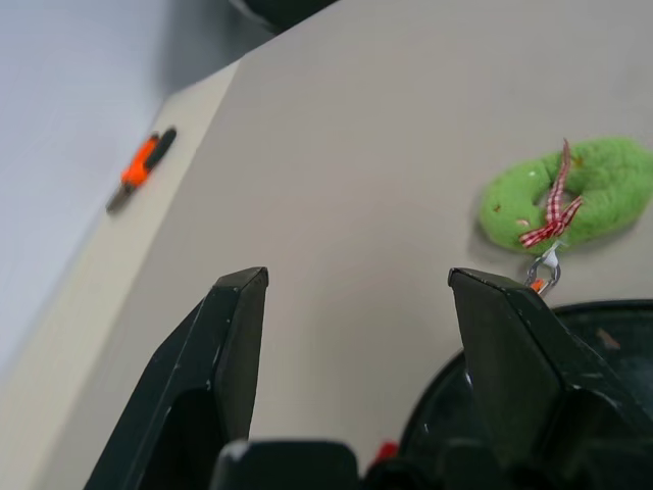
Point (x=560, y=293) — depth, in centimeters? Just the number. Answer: 18.5
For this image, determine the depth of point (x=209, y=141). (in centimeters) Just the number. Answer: 56.2
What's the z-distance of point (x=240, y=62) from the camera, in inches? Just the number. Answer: 27.1
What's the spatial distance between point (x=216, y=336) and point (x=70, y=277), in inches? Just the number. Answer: 24.5
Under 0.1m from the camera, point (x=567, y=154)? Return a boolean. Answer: false
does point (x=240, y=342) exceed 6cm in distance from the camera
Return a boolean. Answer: true
